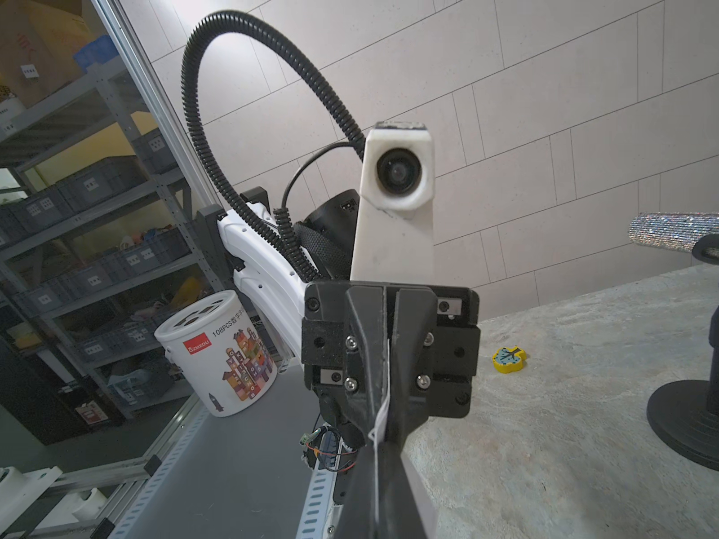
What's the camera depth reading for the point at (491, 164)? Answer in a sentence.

It's about 0.613 meters away.

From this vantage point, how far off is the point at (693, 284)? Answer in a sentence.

I'd say 0.506 meters.

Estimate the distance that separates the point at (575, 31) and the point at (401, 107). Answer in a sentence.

I'd say 0.313 meters.

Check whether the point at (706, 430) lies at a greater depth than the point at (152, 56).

no

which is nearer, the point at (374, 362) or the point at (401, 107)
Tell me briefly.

The point at (374, 362), I think.

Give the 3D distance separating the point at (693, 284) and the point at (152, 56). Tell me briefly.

Roughly 1.104 meters in a straight line.

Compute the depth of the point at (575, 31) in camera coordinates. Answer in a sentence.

It's 0.521 meters away.

